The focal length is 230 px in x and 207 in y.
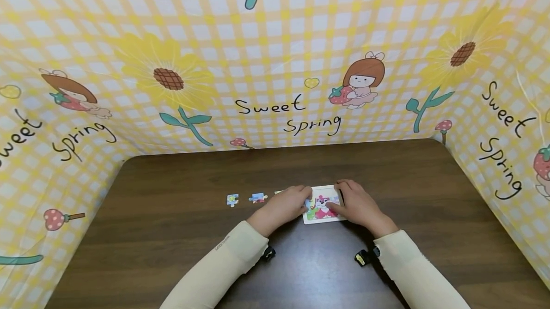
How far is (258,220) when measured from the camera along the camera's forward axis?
0.44m

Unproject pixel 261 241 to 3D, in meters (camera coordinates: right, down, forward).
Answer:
(-0.025, 0.181, 0.424)

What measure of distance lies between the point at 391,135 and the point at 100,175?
0.87 metres

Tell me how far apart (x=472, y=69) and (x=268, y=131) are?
1.723ft

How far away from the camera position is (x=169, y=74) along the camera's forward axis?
1.531ft

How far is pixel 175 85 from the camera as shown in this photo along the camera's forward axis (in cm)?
48.8

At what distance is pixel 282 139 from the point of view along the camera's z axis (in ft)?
2.23

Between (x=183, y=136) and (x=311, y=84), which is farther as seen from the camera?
(x=183, y=136)

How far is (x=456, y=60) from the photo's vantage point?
0.48m

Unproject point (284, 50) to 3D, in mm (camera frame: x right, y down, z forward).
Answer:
(18, -212, 416)

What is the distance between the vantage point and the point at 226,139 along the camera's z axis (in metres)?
0.66

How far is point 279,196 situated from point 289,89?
25.9 centimetres

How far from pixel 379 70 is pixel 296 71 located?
184 millimetres

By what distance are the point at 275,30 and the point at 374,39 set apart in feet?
0.63

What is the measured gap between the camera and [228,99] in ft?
1.69

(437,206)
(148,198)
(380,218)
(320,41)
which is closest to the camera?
(320,41)

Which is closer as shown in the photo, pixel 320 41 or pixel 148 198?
pixel 320 41

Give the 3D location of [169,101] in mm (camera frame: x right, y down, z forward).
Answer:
(-242, -136, 539)

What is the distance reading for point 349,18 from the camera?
37.9 centimetres

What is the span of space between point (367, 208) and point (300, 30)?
407mm

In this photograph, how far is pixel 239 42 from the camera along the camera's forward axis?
396mm

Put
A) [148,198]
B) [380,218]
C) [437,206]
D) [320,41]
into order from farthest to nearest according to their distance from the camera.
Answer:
[148,198] > [437,206] > [380,218] > [320,41]
